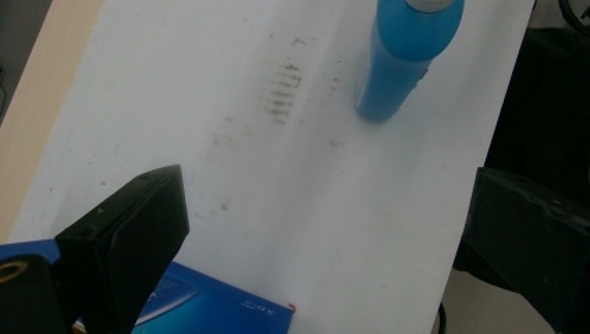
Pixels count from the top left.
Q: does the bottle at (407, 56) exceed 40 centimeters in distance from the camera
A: no
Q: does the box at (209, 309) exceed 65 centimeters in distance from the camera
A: no
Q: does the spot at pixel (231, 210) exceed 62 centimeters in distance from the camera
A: no
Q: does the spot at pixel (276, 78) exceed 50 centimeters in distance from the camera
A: no
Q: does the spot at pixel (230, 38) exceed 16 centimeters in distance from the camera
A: yes
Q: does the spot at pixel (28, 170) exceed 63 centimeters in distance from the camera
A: no
